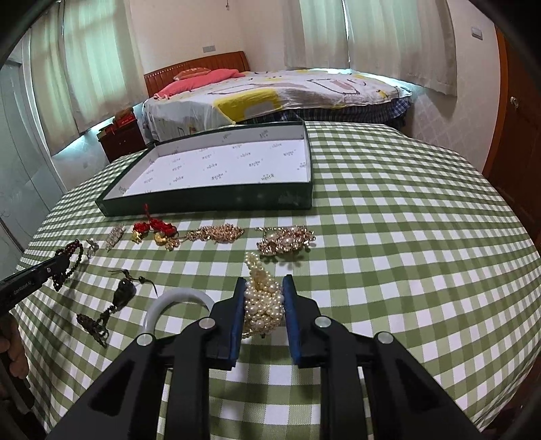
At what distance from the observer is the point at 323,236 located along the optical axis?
0.190m

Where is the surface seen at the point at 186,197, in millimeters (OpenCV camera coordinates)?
(-89, -41, 225)

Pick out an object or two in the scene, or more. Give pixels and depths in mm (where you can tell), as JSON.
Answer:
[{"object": "white bangle", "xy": [179, 298]}, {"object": "red charm", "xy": [163, 227], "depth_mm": 218}, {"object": "gold chain", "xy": [216, 234]}, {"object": "open box", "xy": [216, 196], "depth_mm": 220}]

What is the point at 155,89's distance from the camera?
1.732 metres

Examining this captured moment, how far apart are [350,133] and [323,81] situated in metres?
0.764

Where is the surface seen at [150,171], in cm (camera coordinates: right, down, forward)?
(-22.6, -12.3, 36.0)

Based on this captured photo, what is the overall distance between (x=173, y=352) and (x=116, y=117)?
243.5 cm

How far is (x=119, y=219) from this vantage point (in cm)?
26.5

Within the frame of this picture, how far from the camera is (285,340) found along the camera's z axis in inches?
5.07

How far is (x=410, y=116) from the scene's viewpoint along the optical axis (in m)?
1.084

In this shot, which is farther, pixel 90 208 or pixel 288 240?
pixel 90 208

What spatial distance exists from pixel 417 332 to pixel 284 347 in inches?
4.00

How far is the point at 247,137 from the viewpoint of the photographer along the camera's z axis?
367 mm

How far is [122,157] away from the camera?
0.596 meters

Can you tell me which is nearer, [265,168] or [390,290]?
[390,290]

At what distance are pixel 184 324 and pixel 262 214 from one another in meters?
0.136

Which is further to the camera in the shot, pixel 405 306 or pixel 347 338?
pixel 405 306

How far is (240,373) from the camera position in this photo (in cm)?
11.5
